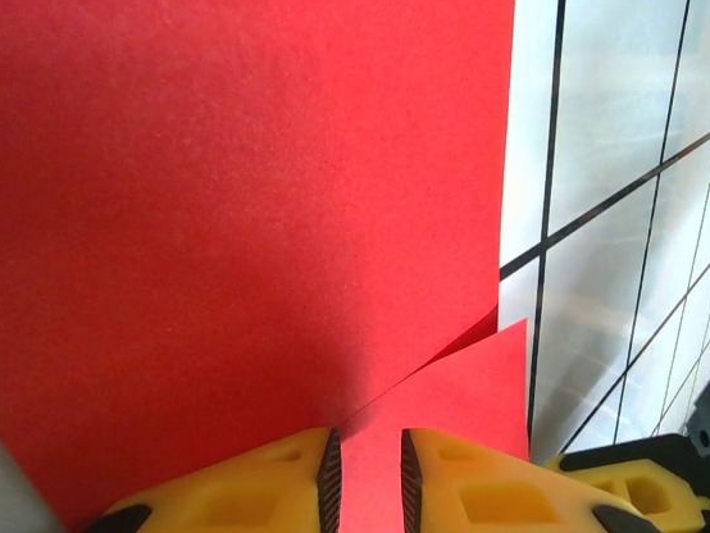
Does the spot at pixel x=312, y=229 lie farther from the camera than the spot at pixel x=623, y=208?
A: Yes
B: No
B
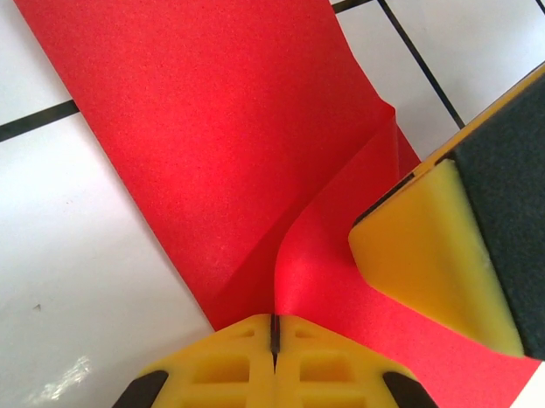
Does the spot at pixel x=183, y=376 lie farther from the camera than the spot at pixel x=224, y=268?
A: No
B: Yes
A
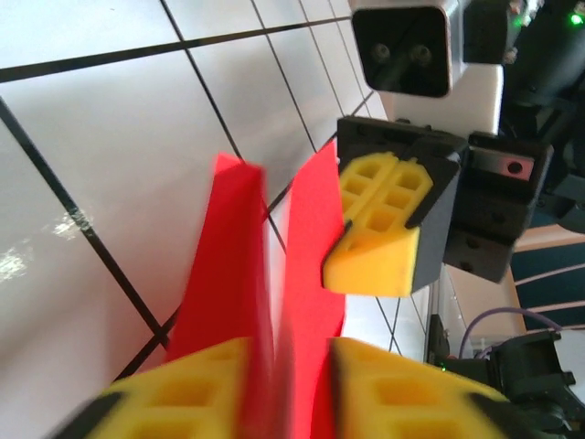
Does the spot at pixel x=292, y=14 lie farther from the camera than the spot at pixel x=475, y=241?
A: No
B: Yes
B
